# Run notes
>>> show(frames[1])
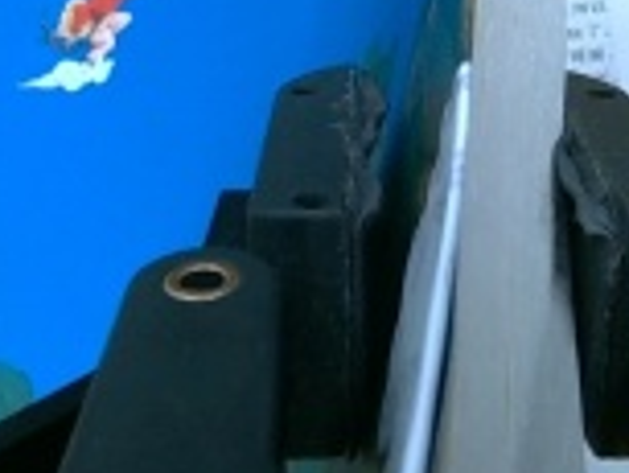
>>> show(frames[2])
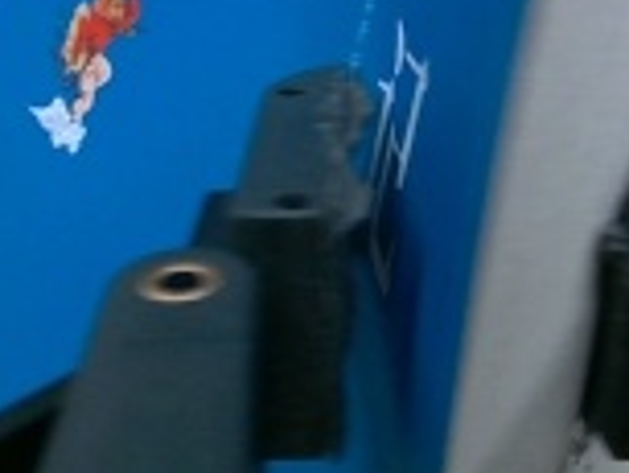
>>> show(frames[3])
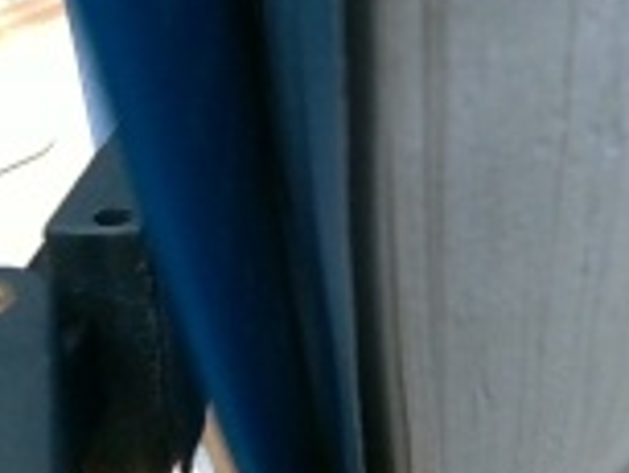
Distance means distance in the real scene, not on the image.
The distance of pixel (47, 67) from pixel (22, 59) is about 0.015 m.
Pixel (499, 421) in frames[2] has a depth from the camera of 0.081 m.
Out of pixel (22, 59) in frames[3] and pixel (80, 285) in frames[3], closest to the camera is pixel (80, 285) in frames[3].
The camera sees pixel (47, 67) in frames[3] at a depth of 0.356 m.
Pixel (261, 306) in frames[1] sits 0.073 m from the camera.
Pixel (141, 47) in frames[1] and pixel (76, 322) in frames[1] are 0.058 m apart.
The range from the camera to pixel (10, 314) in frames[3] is 0.075 m.
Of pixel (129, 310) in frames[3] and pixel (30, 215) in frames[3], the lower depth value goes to pixel (129, 310) in frames[3].
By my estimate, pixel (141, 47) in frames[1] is 0.176 m from the camera.
